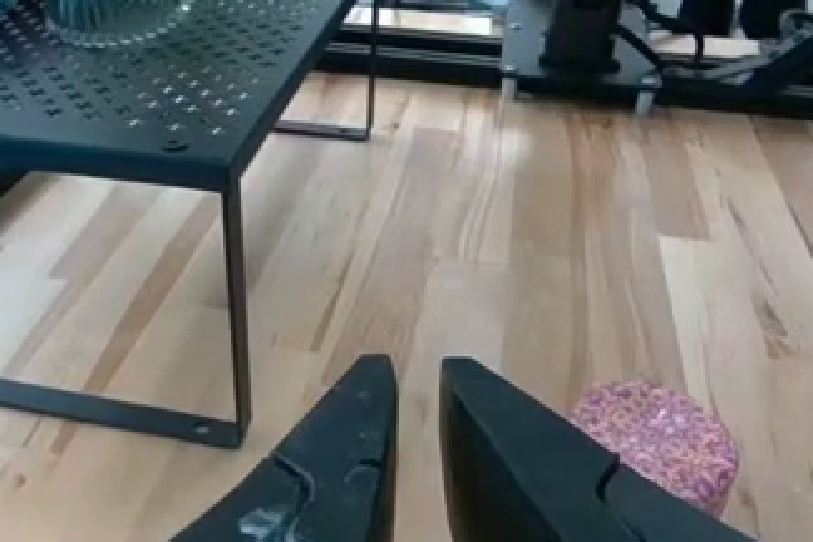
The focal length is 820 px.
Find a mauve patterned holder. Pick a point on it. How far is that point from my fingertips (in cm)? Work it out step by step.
Where the fingertips would meet: at (422, 412), depth ≈ 11.0 cm
Mauve patterned holder: at (638, 420), depth ≈ 30.9 cm
Ahead = object depth − fingertip depth = 30.9 − 11.0 = 19.9 cm
Right of the fingertips ≈ 10.1 cm
Down from the fingertips ≈ 3.8 cm
Distance = √(ahead² + right² + down²) = √(19.9² + 10.1² + 3.8²) = 22.6 cm
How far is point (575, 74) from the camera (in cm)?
64.3
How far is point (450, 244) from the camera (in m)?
0.48
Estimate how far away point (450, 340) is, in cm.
40.8
